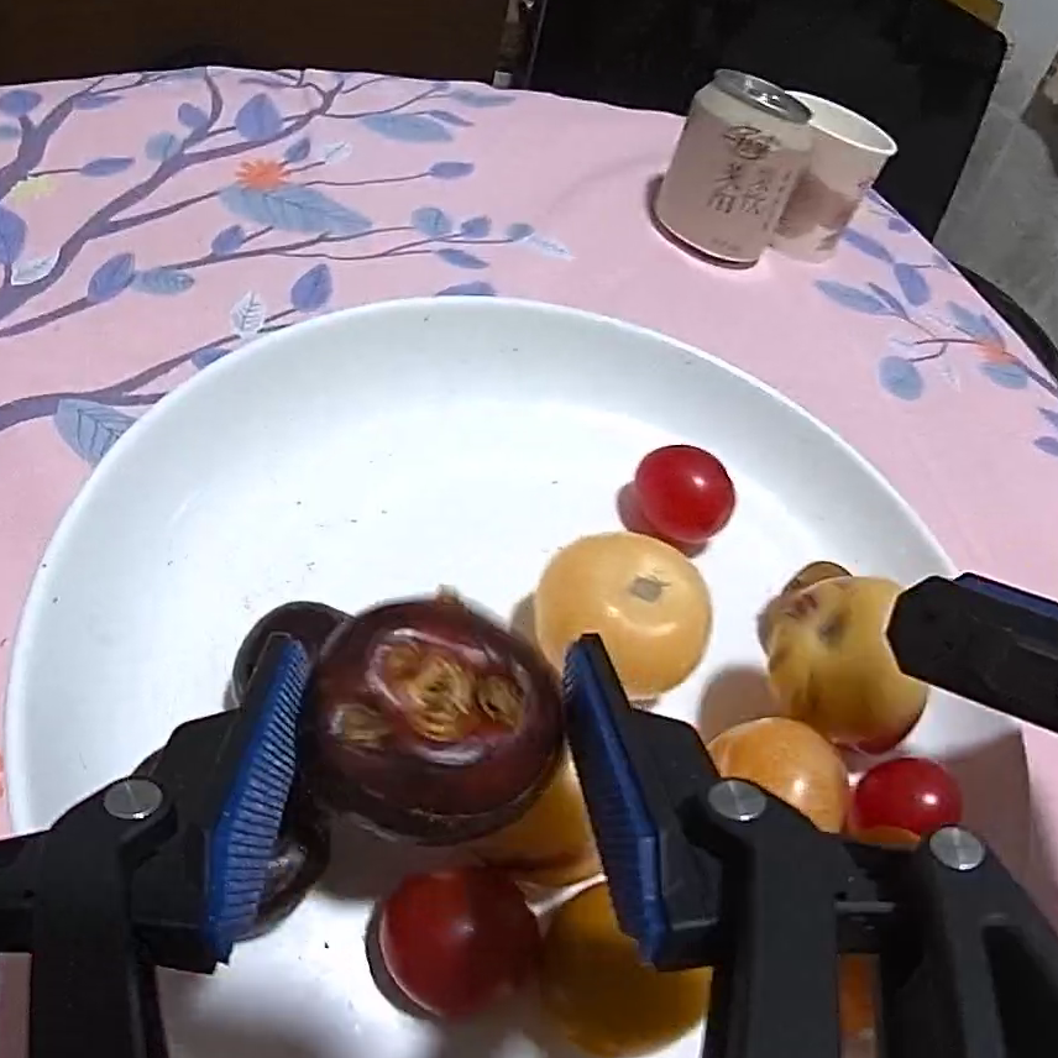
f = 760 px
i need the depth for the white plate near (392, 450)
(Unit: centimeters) 21.7 cm.
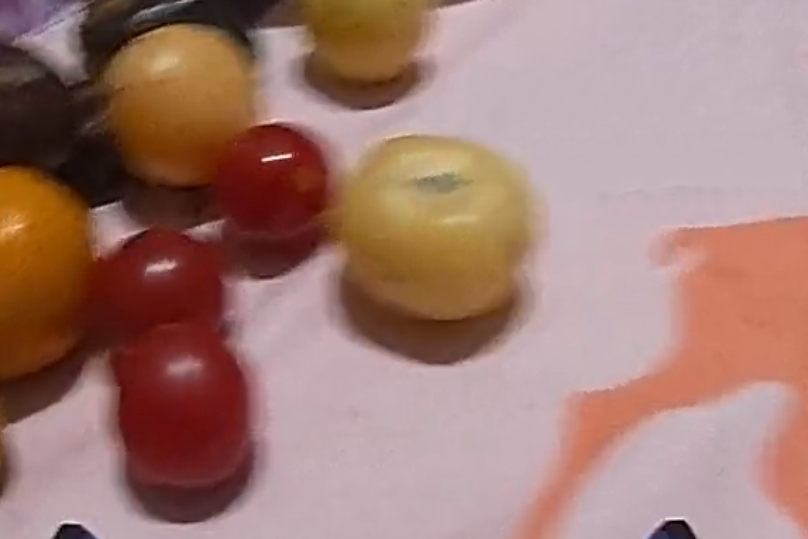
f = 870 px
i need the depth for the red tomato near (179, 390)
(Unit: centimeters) 15.4 cm.
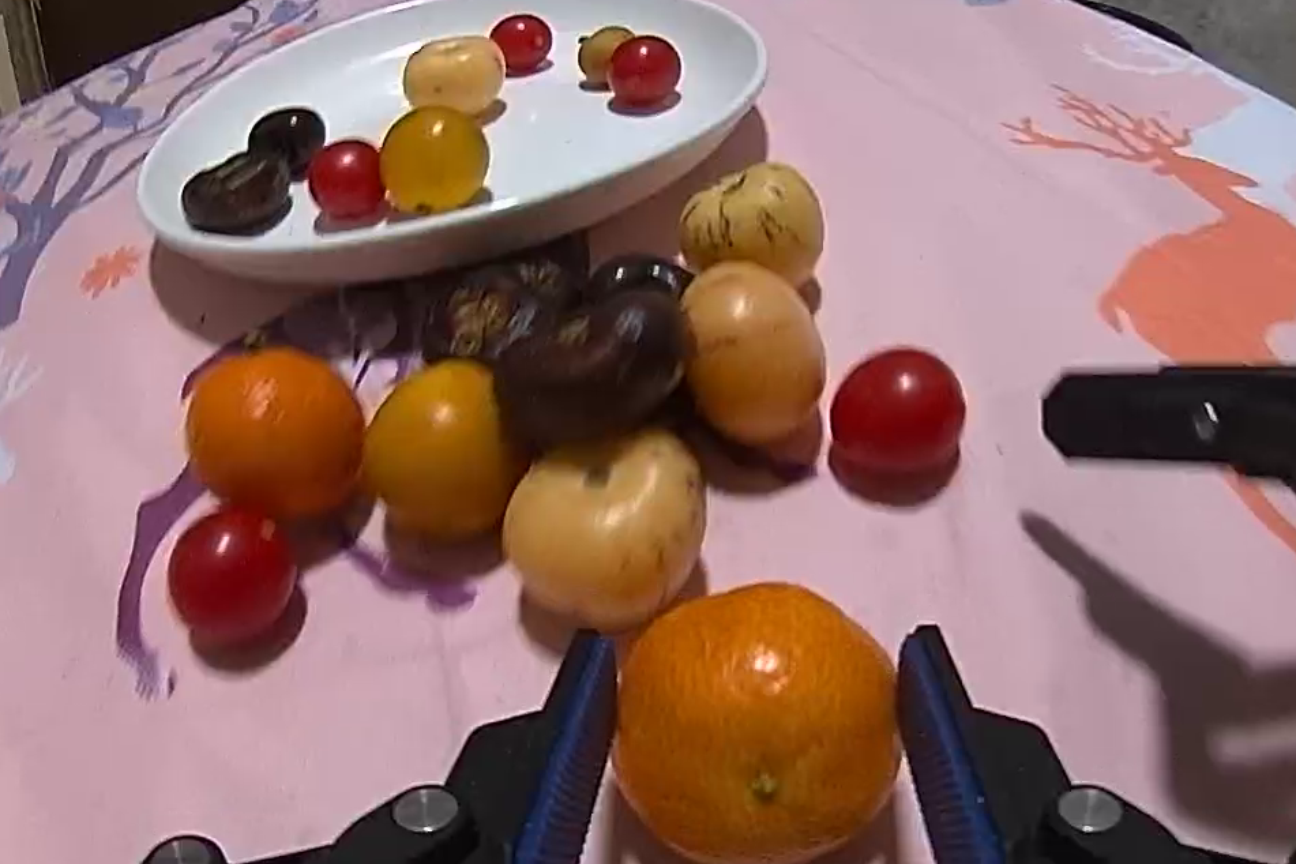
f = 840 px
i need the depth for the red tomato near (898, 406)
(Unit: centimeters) 18.4 cm.
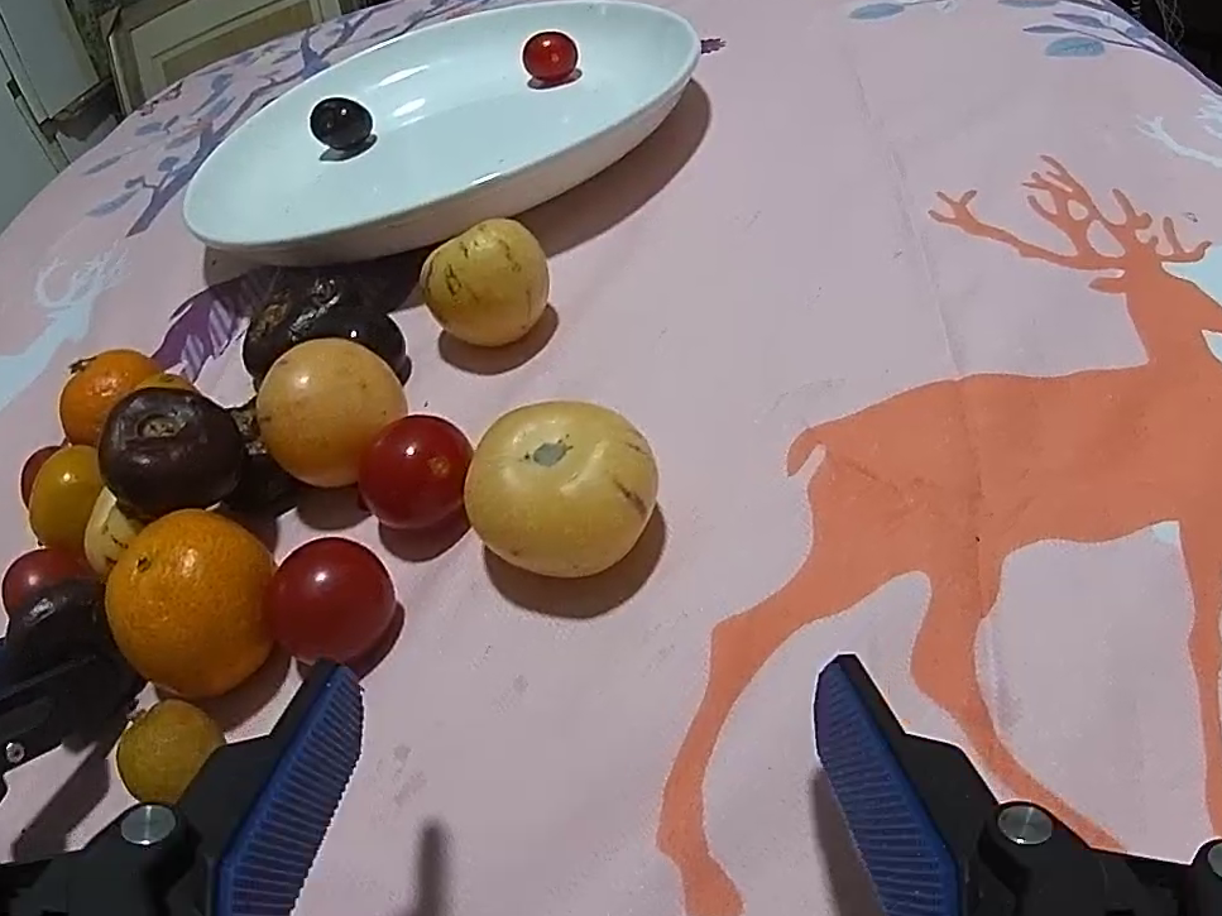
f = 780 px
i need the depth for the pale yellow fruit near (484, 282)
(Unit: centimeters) 22.1 cm.
